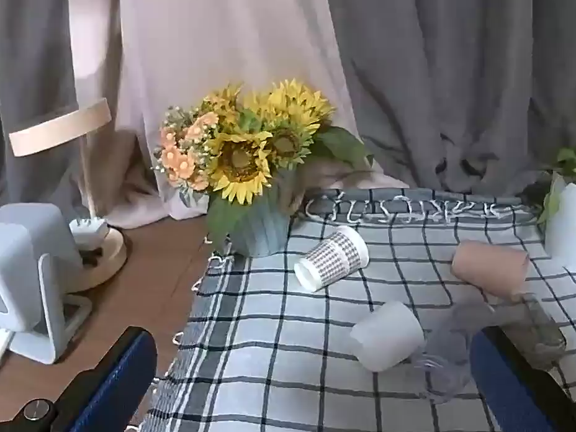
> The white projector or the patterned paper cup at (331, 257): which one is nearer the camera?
The white projector.
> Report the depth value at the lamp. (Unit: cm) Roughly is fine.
44 centimetres.
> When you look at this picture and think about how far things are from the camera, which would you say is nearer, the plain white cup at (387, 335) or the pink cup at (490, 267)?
The plain white cup.
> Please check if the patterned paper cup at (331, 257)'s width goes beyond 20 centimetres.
Nope.
